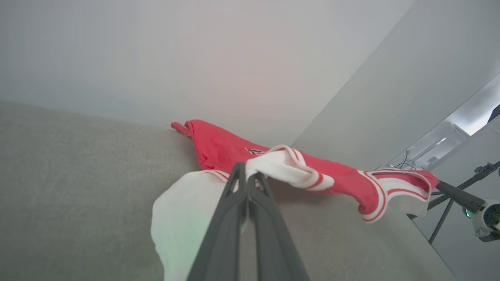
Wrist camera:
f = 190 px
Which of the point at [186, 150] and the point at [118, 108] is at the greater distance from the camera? The point at [118, 108].
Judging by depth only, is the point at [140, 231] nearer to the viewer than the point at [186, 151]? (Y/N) Y.
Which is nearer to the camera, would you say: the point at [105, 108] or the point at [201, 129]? The point at [201, 129].
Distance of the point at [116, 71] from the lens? 41.4 cm.
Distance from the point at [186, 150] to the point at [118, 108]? 30.5 cm.
